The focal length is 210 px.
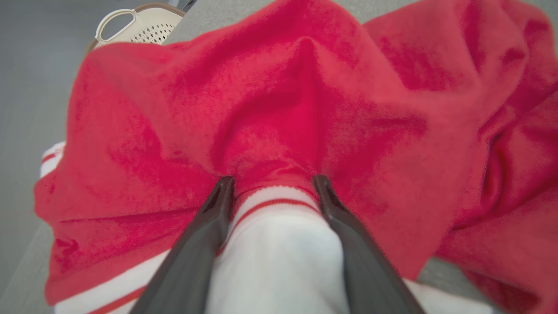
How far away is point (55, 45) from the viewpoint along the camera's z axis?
0.713 meters

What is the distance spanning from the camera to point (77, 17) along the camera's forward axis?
75.2 centimetres

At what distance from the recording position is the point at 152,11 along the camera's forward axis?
1.775ft

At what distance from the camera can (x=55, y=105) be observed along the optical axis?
24.84 inches

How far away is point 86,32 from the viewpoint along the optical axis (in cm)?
72.6

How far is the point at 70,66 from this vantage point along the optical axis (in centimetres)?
67.8
